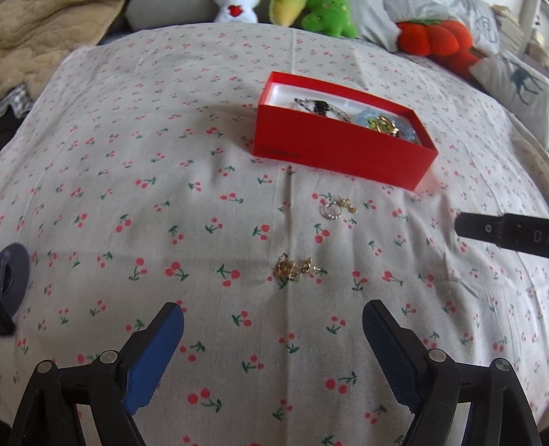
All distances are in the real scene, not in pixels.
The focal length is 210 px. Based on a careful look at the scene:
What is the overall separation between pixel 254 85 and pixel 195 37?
0.801ft

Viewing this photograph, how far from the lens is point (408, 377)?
6.1 cm

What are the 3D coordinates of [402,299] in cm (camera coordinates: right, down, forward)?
(9.4, 5.0, 16.4)

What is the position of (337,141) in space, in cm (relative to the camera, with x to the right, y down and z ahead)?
(5.7, -8.1, 21.4)

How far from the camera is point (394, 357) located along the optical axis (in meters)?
0.07

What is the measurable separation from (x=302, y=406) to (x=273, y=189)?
0.17 metres

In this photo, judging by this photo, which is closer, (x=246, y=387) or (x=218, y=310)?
(x=246, y=387)

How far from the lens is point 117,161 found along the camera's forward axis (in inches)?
8.40

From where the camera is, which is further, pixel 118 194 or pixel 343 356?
pixel 118 194

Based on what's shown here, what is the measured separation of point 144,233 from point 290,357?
0.445 ft

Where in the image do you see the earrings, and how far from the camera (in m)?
(296, 268), 0.173 m

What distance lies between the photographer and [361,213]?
0.21m

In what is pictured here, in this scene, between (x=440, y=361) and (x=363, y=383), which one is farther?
(x=363, y=383)

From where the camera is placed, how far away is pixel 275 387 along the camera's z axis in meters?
0.12

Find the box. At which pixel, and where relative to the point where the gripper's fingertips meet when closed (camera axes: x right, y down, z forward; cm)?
(343, 144), offset (6.3, -11.4, 8.5)

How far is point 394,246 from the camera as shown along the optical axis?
19.7cm

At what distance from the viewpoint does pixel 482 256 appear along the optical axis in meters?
0.20

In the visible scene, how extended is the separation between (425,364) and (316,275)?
0.367 ft

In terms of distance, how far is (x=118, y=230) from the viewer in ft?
0.56
